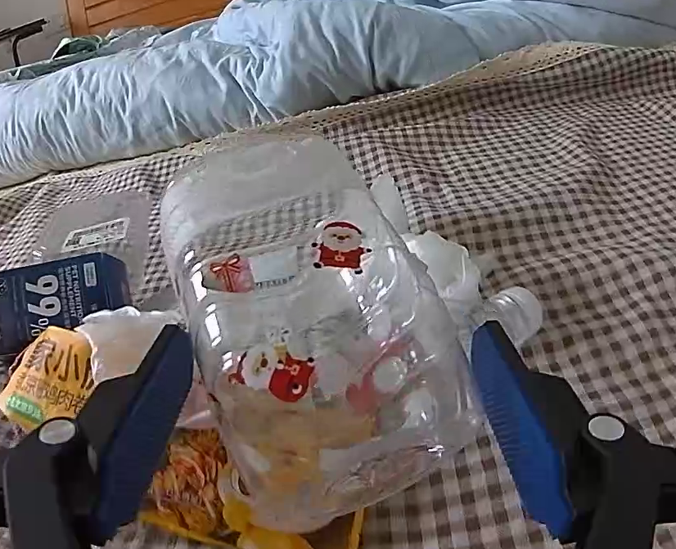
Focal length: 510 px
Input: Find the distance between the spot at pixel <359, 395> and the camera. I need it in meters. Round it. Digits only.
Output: 0.10
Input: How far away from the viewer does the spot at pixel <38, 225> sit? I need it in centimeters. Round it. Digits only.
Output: 54
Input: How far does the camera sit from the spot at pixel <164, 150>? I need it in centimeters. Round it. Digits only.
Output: 70
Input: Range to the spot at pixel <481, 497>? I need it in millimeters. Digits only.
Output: 207
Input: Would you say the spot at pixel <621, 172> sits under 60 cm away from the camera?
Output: Yes
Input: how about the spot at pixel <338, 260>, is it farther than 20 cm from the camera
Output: No
